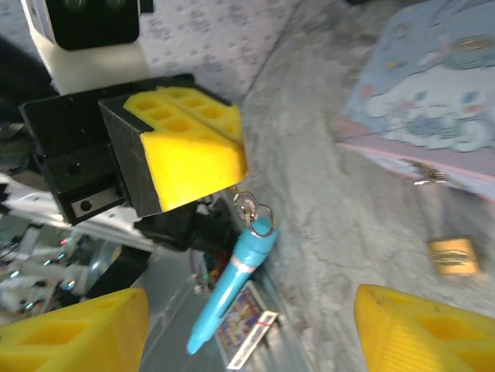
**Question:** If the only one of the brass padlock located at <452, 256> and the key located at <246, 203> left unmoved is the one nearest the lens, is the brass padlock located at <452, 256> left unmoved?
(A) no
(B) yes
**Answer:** A

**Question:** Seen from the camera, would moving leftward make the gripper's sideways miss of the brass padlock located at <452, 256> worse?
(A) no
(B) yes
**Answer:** B

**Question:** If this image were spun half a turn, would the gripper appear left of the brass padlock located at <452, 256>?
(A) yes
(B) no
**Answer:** B

